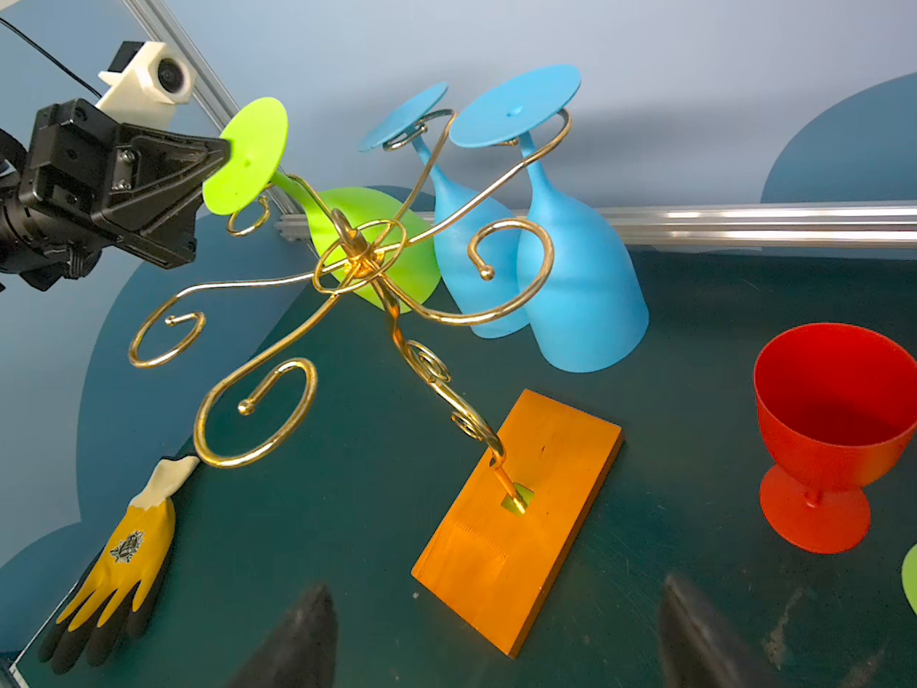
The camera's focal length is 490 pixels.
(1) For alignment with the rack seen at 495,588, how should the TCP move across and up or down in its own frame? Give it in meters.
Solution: Right 0.007 meters, down 0.299 meters.
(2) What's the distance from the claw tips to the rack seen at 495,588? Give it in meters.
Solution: Roughly 0.381 meters.
